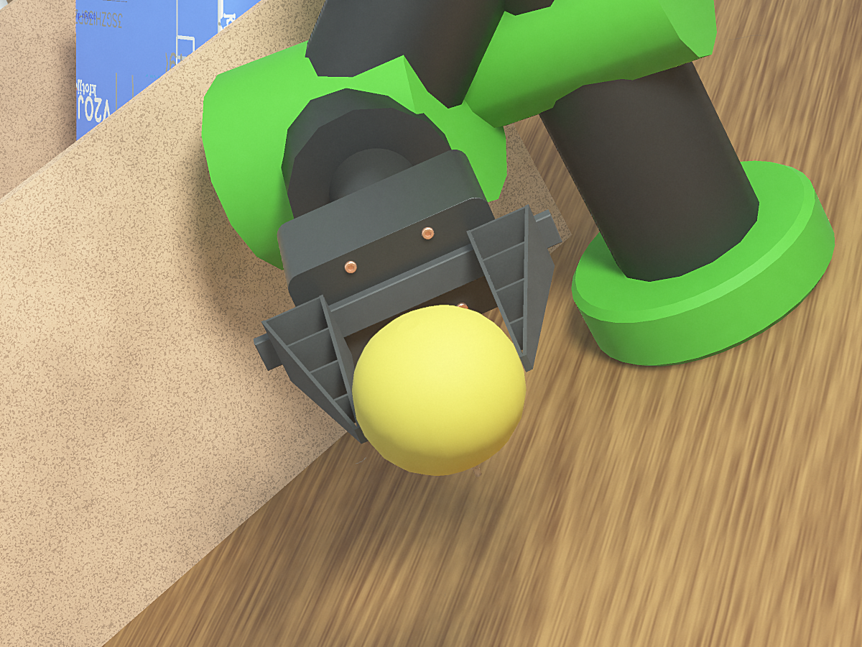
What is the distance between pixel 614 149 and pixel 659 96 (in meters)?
0.033

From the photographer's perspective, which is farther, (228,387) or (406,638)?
(228,387)

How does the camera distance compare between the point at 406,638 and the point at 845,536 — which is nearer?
the point at 845,536

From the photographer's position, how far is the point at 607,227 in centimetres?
109.7

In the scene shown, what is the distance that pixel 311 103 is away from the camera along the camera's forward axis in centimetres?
101.3

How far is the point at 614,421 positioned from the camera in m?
1.079

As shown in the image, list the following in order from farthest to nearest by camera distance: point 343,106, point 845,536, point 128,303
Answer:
point 128,303 > point 343,106 > point 845,536

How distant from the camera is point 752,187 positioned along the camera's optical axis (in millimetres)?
1110

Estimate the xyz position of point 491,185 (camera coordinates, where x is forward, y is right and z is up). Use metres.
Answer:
(1.050, 0.029, 0.066)

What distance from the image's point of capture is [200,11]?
1172mm

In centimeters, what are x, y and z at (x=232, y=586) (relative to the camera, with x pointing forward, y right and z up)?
(112.2, -10.1, -13.3)

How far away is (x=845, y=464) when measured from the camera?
0.963 meters

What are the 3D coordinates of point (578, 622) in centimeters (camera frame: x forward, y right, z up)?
(96.1, 6.4, -13.0)

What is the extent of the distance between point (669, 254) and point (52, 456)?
1.057 ft

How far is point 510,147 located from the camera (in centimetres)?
122.9

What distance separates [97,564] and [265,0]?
300mm

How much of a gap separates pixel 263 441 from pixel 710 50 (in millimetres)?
316

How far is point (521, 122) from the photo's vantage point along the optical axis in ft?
4.669

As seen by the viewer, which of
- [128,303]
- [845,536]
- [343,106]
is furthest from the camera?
[128,303]

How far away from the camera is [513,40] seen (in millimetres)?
1023

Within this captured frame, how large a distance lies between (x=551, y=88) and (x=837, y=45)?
32.1 cm

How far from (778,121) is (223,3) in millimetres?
326

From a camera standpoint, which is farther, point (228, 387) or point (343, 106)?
point (228, 387)
